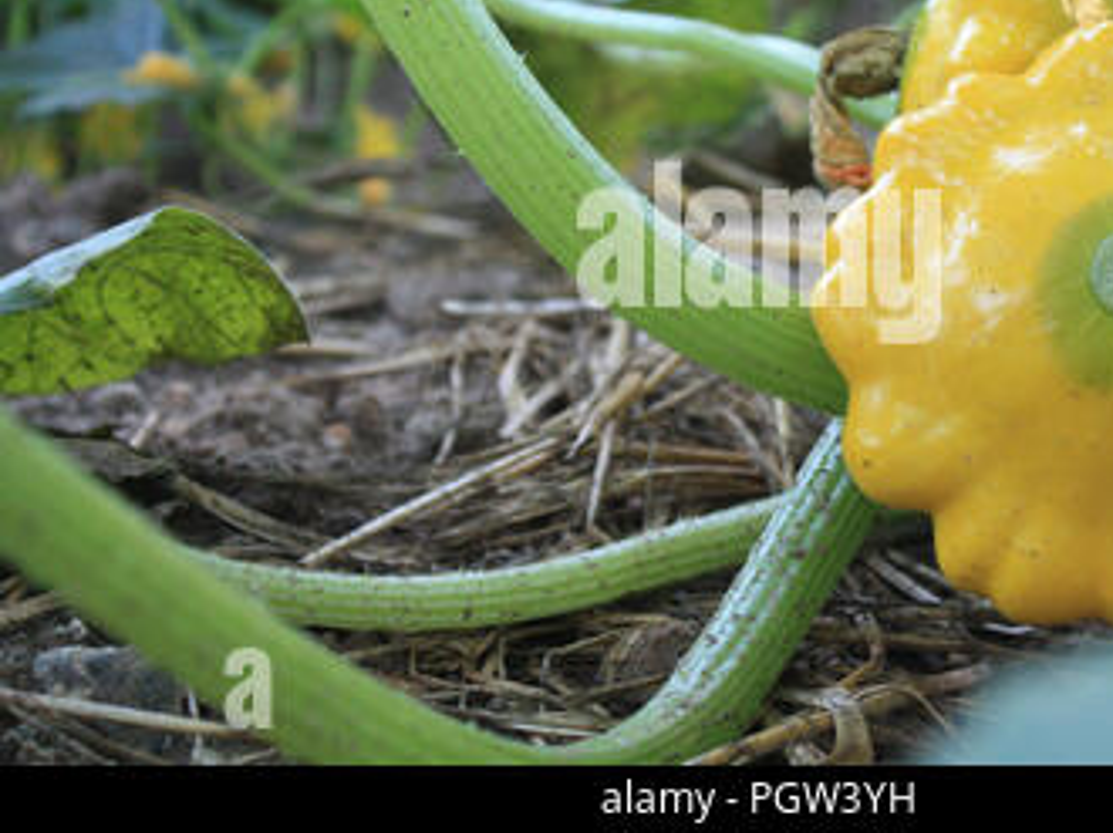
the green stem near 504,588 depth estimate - 68 centimeters.
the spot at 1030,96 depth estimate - 67 centimeters.
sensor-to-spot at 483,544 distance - 75 centimeters.
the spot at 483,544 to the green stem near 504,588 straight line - 8 centimeters.
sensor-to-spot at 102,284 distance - 70 centimeters.
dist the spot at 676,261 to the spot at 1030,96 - 11 centimeters.
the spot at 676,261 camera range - 67 centimeters.
